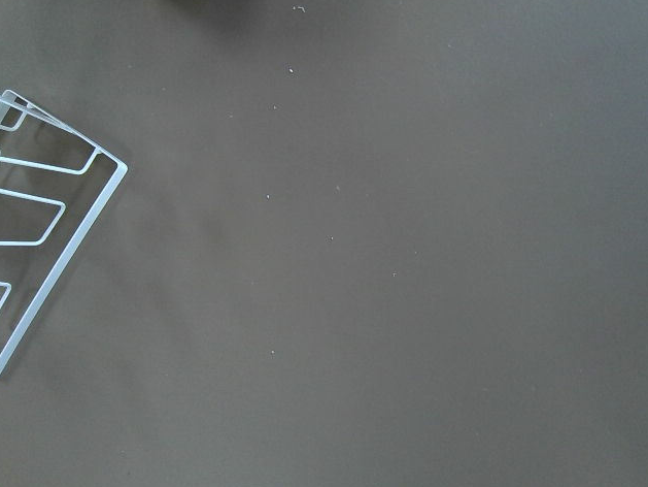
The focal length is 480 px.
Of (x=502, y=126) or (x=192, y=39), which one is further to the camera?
(x=192, y=39)

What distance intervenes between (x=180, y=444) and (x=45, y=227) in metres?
0.225

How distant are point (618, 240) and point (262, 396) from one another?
31.8cm

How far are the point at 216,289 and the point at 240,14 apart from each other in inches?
9.47

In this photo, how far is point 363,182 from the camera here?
1.327 ft

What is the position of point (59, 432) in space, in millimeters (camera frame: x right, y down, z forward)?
(-232, 166, 418)

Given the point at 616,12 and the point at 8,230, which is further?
the point at 8,230

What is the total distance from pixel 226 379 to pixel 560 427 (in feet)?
0.904

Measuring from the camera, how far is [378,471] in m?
0.392

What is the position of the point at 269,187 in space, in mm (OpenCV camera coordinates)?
(-47, -48, 412)

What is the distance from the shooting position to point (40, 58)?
0.436 m

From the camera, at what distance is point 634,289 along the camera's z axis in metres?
0.381

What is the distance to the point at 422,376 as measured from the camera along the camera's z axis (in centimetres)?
39.2

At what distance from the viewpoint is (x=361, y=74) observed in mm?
409

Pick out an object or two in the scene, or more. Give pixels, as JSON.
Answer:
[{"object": "wire rack", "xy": [36, 224]}]

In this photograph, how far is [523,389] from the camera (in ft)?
1.262

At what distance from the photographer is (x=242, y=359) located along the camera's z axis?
406 millimetres
